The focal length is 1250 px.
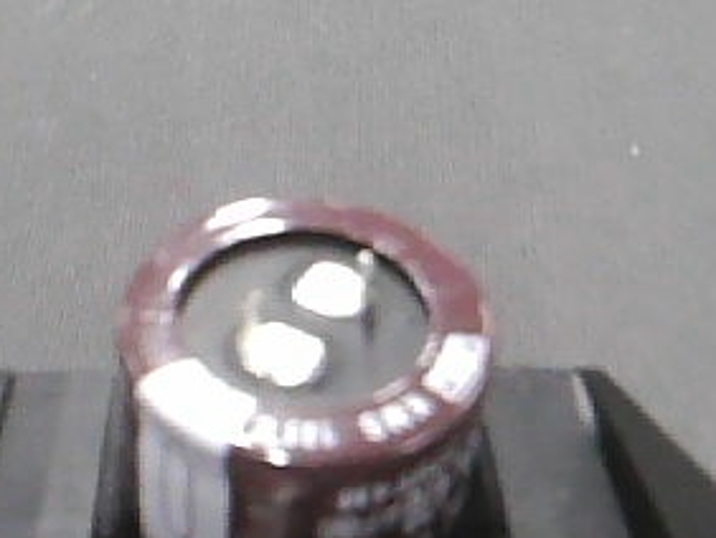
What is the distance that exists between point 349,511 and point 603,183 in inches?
17.34

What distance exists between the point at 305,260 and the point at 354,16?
1.606 ft

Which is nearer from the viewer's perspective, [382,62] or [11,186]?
[11,186]

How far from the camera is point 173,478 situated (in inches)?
3.71

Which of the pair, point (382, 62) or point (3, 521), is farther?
point (382, 62)

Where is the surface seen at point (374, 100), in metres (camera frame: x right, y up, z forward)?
(0.008, 0.074, 0.546)

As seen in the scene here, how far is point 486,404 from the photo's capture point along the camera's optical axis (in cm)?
10.0

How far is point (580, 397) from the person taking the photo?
0.353 feet

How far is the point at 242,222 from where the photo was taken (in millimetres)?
108

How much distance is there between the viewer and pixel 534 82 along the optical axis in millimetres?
555

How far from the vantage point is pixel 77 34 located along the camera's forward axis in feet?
1.867

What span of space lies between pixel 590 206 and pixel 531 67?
8.4 cm

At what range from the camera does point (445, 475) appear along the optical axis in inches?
3.80

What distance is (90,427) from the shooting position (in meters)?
0.101

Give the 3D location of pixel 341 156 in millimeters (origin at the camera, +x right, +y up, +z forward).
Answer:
(-6, 47, 525)

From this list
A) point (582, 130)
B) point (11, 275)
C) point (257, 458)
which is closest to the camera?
point (257, 458)

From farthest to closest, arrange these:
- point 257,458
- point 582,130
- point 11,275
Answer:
point 582,130 > point 11,275 > point 257,458

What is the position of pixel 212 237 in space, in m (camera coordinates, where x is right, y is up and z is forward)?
(-0.012, 0.003, 0.106)

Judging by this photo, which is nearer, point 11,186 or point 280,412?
point 280,412

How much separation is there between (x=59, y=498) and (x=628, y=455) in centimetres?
4.3

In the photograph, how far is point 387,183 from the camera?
51.5 cm

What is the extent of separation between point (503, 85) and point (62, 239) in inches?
7.99
